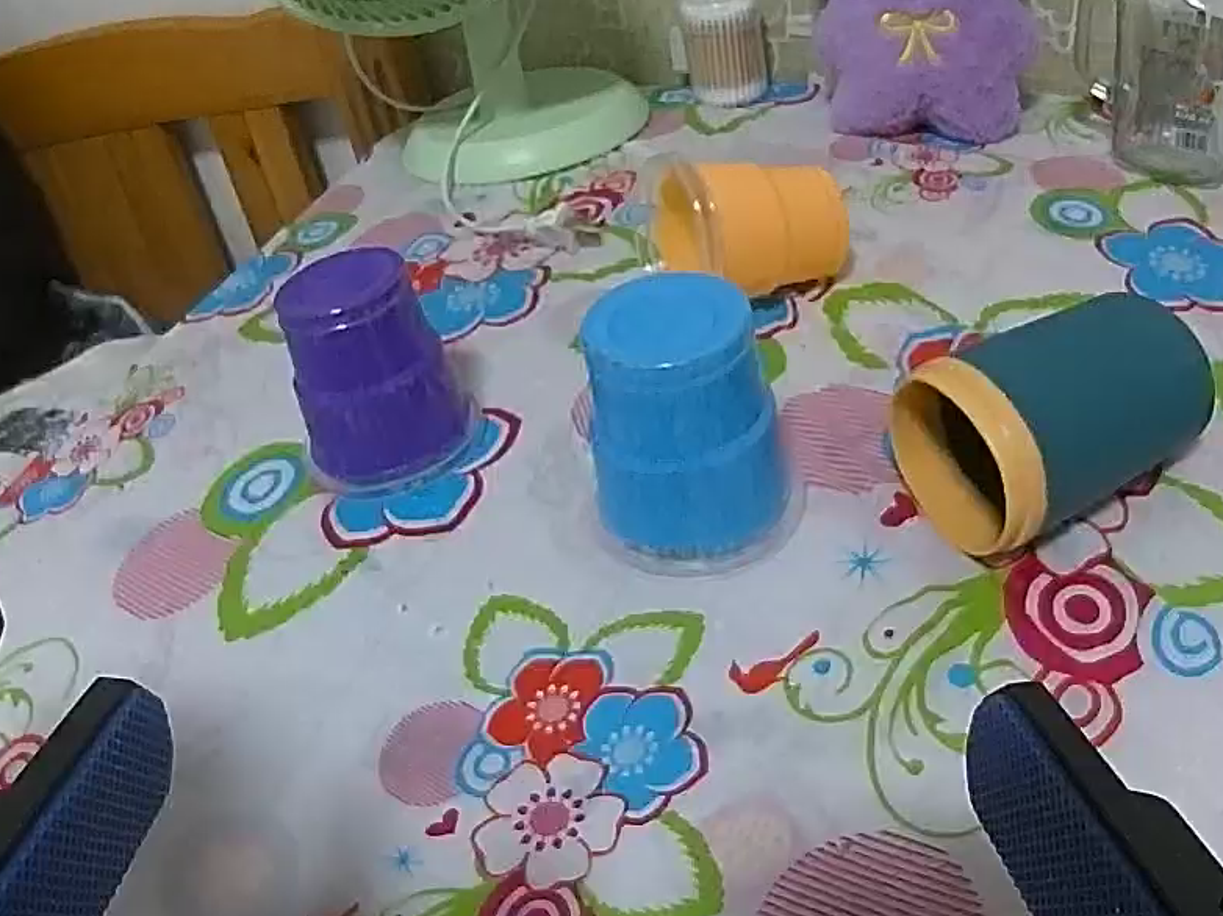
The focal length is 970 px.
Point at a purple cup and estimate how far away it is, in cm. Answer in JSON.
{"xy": [368, 371], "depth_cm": 35.5}
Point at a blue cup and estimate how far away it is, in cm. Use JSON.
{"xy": [681, 433], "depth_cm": 28.8}
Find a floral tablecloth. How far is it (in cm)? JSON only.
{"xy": [732, 832], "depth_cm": 23.9}
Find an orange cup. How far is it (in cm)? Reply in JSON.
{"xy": [756, 225], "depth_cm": 39.7}
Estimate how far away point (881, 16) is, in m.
0.519
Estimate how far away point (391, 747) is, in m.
0.282
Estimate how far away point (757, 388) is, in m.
0.295
